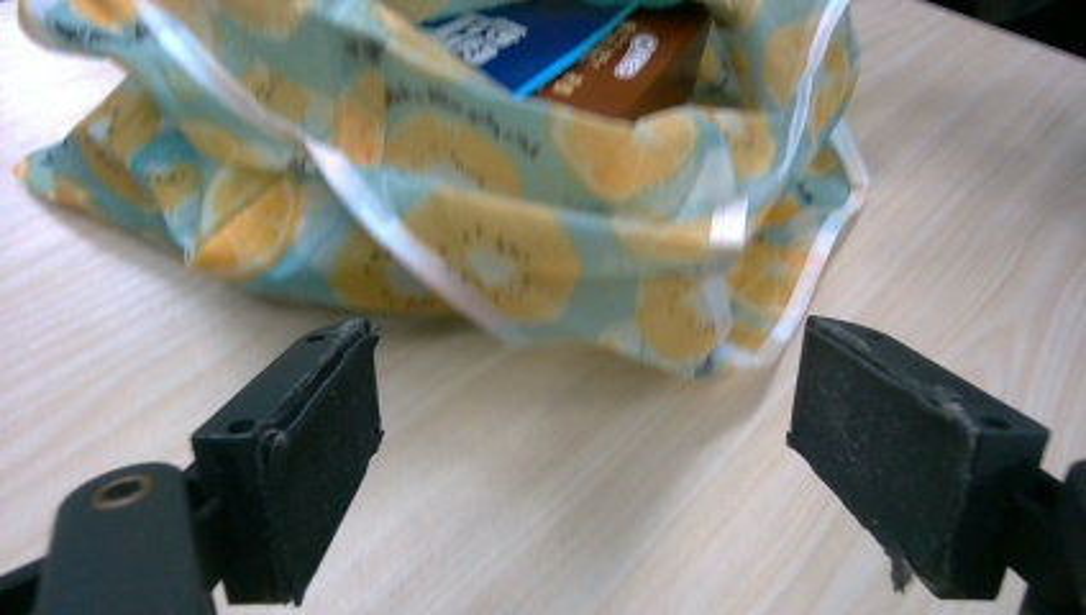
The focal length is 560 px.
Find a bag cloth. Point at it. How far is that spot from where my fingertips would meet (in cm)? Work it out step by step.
Where the fingertips would meet: at (590, 344), depth ≈ 11.4 cm
Bag cloth: at (575, 242), depth ≈ 15.7 cm
Ahead = object depth - fingertip depth = 15.7 - 11.4 = 4.3 cm
Right of the fingertips ≈ -0.1 cm
Down from the fingertips ≈ -2.6 cm
Total distance = √(ahead² + right² + down²) = √(4.3² + (-0.1)² + (-2.6)²) = 5.0 cm
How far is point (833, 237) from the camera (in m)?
0.250
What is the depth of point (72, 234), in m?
0.220
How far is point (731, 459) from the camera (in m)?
0.186
